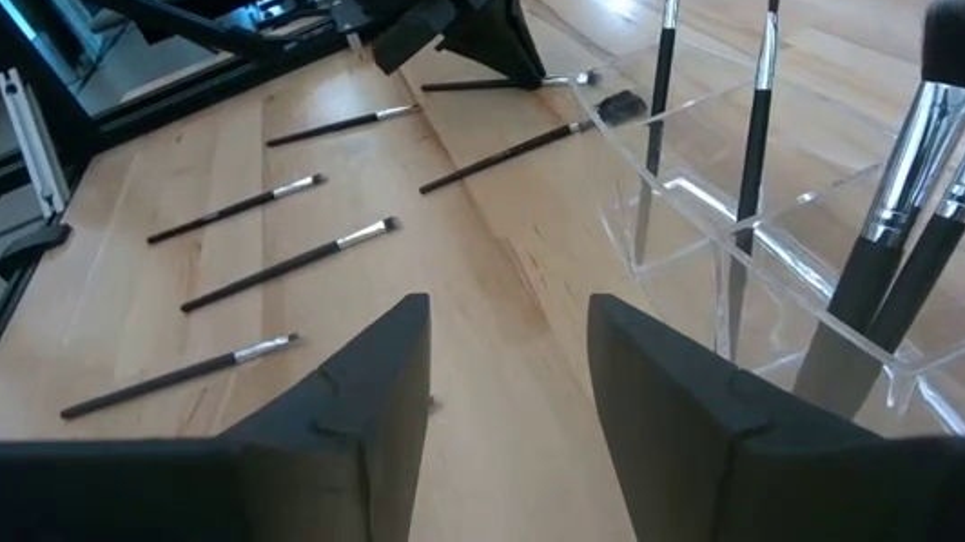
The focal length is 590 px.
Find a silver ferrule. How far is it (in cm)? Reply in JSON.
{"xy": [936, 118], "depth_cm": 16.0}
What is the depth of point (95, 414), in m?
0.314
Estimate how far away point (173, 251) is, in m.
0.421
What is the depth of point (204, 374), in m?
0.312
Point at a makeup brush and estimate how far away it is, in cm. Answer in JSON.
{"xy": [621, 106], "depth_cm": 38.5}
